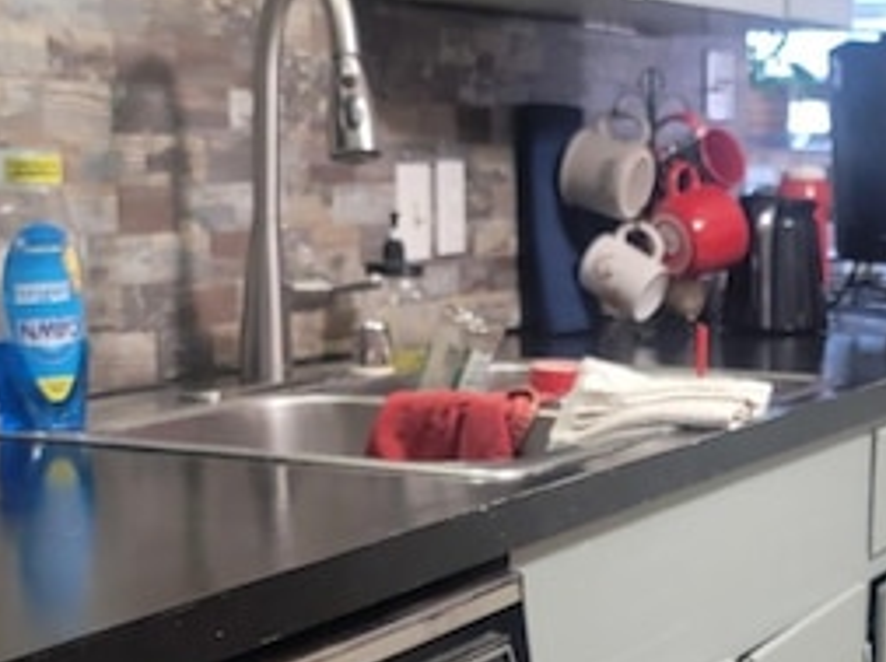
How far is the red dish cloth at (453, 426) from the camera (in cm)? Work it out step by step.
Edge pixels: (371, 424), (535, 429)
True size ~ 13.4 cm
Size in pixels = sqrt((535 - 371)**2 + (429 - 424)**2) = 164 px
Focal length ~ 1990 px
Distance = focal length * true size / size in pixels = 1990 * 13.4 / 164 = 162.6 cm
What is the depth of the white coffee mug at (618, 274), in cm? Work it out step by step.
Edge pixels: (633, 223), (633, 324)
True size ~ 12.9 cm
Size in pixels = 324 - 223 = 101 px
Distance = focal length * true size / size in pixels = 1990 * 12.9 / 101 = 254.2 cm
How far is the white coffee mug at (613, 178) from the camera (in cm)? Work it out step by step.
Edge pixels: (607, 118), (607, 223)
True size ~ 13.9 cm
Size in pixels = 223 - 118 = 105 px
Distance = focal length * true size / size in pixels = 1990 * 13.9 / 105 = 263.4 cm
